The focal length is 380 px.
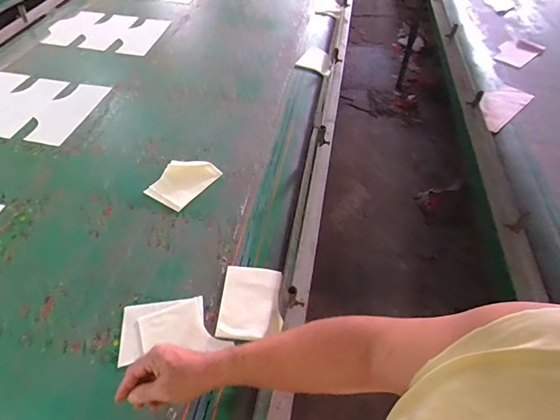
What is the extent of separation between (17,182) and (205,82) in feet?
2.075

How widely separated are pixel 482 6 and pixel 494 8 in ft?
0.232

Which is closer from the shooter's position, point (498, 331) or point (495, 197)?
point (498, 331)

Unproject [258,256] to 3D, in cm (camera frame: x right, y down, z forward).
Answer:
(-4.6, 10.1, 82.6)

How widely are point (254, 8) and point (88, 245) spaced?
130.9 cm

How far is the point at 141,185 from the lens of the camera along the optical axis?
3.114 ft

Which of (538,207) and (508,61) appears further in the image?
(508,61)

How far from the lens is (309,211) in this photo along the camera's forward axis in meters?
0.935

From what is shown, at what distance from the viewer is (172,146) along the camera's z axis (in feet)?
3.508

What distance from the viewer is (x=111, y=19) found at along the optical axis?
5.100 ft

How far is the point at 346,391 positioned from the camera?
1.709 feet

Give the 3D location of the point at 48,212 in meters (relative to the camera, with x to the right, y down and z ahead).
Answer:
(-0.537, 0.006, 0.877)

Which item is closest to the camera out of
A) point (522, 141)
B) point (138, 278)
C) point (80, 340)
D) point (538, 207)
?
point (80, 340)

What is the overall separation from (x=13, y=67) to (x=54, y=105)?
0.303m

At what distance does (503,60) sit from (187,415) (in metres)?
1.607

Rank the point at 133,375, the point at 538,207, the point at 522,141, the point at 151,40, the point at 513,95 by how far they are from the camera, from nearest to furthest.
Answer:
1. the point at 133,375
2. the point at 538,207
3. the point at 522,141
4. the point at 513,95
5. the point at 151,40

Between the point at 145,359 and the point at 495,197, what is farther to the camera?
the point at 495,197

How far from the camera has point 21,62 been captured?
4.259 ft

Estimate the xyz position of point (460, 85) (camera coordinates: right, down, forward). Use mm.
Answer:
(615, -426, 1289)

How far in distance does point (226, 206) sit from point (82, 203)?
0.342m

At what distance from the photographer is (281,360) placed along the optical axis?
532 millimetres

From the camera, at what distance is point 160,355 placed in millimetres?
545

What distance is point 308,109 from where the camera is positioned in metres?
1.218
